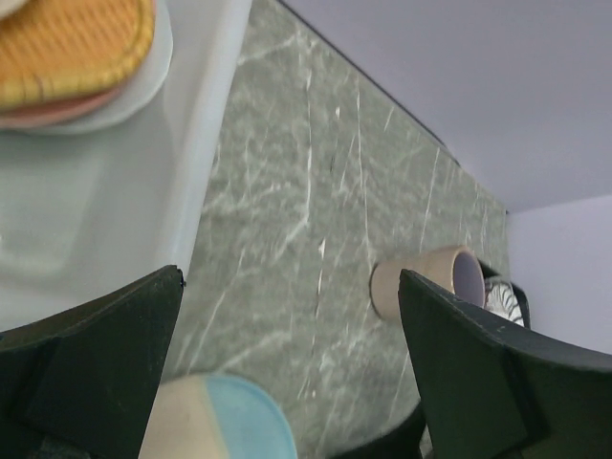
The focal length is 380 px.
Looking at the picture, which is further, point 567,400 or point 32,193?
point 32,193

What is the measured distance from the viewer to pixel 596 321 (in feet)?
2.444

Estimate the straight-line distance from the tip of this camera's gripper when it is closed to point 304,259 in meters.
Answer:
0.274

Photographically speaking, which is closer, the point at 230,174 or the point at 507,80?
the point at 230,174

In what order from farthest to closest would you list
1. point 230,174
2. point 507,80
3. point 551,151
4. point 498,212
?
point 498,212, point 551,151, point 507,80, point 230,174

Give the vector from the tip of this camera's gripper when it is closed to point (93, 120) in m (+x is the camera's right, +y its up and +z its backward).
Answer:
(-0.131, 0.090, -0.091)

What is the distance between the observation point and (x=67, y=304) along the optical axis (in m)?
0.261

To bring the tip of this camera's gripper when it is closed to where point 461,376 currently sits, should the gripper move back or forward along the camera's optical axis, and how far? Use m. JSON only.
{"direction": "back", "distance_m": 0.061}

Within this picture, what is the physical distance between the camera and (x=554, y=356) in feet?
0.217

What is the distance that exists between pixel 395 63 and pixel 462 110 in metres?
0.159

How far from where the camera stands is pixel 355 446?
0.426 meters

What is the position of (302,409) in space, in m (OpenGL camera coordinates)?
(-0.002, -0.184, -0.385)

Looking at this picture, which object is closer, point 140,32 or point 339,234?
point 140,32

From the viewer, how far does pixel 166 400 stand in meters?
0.286

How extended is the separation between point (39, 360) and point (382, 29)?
1.813 ft

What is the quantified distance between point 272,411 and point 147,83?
296mm

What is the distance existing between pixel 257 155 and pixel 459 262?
0.268 meters

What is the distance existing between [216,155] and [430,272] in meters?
0.270

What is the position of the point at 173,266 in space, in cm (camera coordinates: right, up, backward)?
(-5.0, -1.3, -14.1)

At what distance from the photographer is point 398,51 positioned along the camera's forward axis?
53.9cm

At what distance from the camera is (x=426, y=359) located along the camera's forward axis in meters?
0.114

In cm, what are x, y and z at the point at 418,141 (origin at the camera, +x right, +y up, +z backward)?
(20.0, 16.0, -65.8)

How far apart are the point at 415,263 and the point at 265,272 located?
190mm

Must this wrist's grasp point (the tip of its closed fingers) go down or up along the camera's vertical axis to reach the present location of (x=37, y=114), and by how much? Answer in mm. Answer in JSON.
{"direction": "up", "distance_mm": 84}

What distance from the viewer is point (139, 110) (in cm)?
28.8

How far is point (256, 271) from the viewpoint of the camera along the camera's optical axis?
14.80 inches

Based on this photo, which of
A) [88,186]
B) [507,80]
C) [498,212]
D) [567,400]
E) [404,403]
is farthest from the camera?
[498,212]
